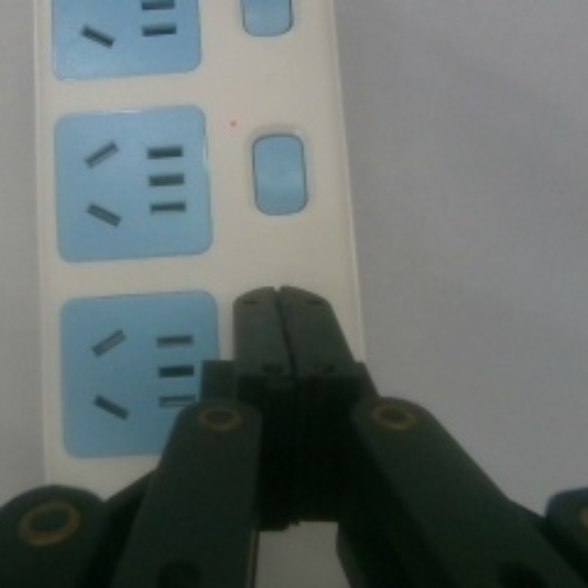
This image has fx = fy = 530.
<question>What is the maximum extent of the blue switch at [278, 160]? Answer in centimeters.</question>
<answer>Best guess, 1.8 centimeters.</answer>
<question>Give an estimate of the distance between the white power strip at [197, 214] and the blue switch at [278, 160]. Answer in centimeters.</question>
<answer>roughly 2.1 centimeters</answer>
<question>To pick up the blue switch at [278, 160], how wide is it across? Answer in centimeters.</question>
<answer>It's about 1.1 centimeters across.</answer>
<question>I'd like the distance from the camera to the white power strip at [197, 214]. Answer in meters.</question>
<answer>It's about 0.116 meters away.</answer>
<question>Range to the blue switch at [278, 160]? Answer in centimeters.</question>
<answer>Somewhere near 11.7 centimeters.</answer>
